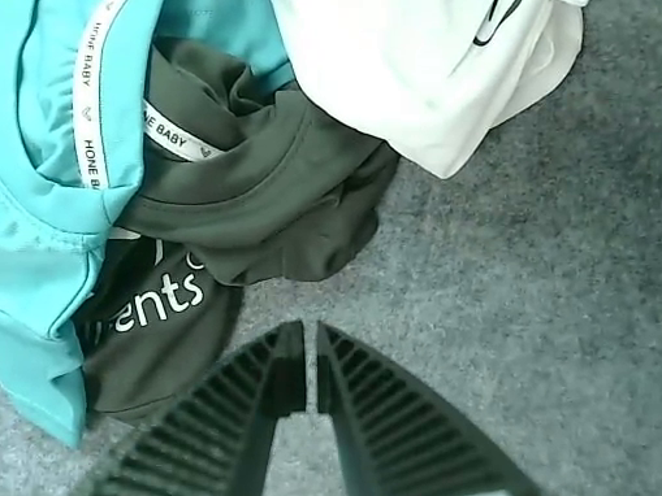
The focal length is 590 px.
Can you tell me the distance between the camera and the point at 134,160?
225 millimetres

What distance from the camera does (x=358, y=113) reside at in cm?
21.9

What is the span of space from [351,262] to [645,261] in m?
0.128

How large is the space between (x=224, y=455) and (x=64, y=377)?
19.9cm

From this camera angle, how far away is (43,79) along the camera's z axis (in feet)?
0.756

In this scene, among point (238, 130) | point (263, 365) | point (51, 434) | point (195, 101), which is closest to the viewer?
point (263, 365)

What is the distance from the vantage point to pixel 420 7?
20.2 centimetres

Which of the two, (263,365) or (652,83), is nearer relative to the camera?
(263,365)

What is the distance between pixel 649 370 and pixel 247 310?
182 millimetres

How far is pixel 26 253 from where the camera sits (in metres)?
0.229

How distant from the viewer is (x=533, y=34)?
20.0cm

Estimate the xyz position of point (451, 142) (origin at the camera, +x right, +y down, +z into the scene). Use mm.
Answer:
(43, -38, 208)

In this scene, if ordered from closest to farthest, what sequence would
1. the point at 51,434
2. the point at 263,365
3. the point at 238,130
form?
the point at 263,365 < the point at 238,130 < the point at 51,434

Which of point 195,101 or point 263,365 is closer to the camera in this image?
point 263,365

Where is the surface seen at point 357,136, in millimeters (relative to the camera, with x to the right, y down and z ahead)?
(11, -47, 246)

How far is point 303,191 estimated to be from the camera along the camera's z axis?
0.243m

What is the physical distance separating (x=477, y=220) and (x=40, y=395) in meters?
0.214

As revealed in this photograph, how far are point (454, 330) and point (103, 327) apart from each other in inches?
6.18

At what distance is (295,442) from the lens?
284 millimetres

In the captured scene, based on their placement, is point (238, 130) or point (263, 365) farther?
point (238, 130)

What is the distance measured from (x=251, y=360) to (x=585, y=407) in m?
0.195

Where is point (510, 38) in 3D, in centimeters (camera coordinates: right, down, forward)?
(6.1, -7.1, 19.8)

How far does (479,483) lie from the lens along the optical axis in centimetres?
8.3
